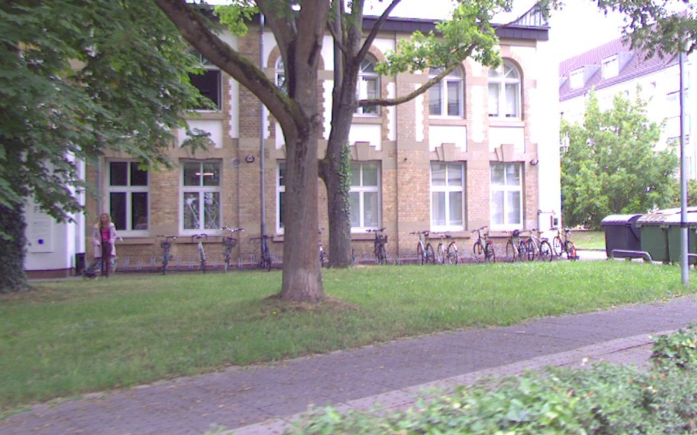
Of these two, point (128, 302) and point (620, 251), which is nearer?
point (128, 302)

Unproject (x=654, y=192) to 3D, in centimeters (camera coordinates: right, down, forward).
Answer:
(1642, -131, 3572)

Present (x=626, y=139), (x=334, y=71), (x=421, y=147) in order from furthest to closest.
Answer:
(x=626, y=139), (x=421, y=147), (x=334, y=71)

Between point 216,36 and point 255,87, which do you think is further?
point 255,87

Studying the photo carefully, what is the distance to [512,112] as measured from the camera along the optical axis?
23.8 meters

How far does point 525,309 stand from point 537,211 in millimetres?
14850

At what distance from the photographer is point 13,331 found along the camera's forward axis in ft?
27.7

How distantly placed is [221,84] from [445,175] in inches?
304

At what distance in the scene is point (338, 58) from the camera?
17.2 metres

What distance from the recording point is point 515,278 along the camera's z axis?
1348cm

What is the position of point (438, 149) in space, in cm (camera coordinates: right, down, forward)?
(300, -216, 2270)

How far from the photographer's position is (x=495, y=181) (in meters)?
23.8

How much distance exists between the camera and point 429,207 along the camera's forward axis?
74.3ft

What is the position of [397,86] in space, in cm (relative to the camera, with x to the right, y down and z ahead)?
(163, -411, 2248)

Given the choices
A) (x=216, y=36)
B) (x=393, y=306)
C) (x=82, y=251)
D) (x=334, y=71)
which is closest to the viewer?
(x=216, y=36)

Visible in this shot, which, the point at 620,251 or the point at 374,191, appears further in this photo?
the point at 374,191

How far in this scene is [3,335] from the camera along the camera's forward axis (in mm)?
8327

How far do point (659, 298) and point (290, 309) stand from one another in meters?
5.80

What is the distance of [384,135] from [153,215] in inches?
294

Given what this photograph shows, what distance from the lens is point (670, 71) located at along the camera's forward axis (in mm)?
50430

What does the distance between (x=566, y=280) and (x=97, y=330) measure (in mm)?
8178

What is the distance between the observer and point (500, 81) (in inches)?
926

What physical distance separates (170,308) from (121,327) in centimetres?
123
